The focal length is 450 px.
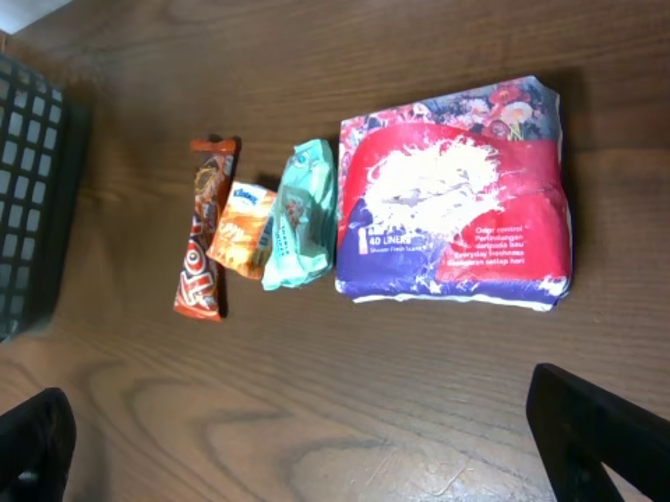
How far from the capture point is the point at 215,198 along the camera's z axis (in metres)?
0.413

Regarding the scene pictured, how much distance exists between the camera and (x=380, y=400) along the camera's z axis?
1.051ft

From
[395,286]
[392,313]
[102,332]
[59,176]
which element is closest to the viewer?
[395,286]

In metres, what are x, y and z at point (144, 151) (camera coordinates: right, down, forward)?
(-0.225, -0.118, 0.513)

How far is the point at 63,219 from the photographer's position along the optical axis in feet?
1.828

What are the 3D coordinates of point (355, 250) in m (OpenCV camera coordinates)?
(0.012, 0.000, 0.288)

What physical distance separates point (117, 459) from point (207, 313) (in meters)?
0.200

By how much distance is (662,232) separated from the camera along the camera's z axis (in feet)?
0.859

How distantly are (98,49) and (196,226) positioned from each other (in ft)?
1.320

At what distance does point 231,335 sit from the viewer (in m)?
0.398

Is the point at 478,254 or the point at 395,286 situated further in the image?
the point at 395,286

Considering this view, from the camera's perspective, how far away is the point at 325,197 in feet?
1.128

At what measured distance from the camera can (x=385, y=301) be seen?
0.332 metres

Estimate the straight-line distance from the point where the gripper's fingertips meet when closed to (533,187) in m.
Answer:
0.199

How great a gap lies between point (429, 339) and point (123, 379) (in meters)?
0.333

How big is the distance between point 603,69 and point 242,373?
0.338 m

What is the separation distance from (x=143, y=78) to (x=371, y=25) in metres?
0.314

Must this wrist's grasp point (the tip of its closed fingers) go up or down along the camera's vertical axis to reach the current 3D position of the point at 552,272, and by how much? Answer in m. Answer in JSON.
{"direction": "up", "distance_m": 0.024}

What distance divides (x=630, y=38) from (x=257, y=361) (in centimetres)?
33.9

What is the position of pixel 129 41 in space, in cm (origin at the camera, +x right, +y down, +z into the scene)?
(-27.5, -28.1, 57.5)

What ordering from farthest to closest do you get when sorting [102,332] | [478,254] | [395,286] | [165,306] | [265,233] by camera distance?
1. [102,332]
2. [165,306]
3. [265,233]
4. [395,286]
5. [478,254]

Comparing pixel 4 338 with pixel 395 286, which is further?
pixel 4 338

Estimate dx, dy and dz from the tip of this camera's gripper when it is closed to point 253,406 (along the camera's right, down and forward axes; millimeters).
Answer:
(-58, 96, 279)

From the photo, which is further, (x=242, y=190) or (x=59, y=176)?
(x=59, y=176)

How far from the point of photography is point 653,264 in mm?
261

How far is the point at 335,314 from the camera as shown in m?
0.350

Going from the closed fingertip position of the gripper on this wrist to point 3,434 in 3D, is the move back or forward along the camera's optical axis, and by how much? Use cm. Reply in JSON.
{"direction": "back", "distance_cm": 2.6}
